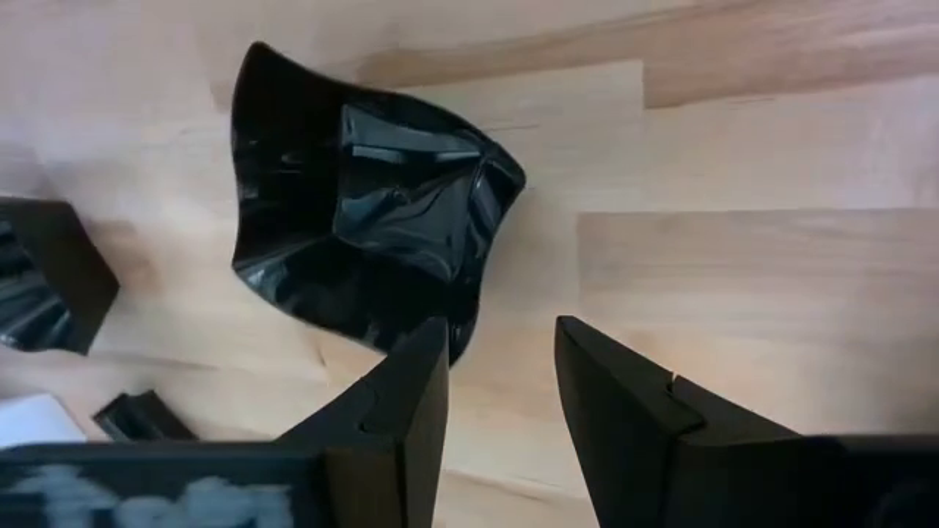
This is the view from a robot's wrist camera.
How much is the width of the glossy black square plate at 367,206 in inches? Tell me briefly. Around 3.2in, I'd say.
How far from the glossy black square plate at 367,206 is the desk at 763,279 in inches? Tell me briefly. 4.9in or so.
